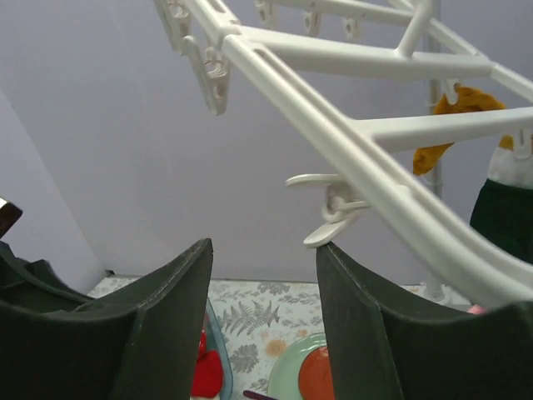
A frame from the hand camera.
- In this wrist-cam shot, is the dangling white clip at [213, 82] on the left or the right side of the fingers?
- left
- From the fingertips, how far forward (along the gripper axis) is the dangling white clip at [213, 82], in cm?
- 12.1 cm
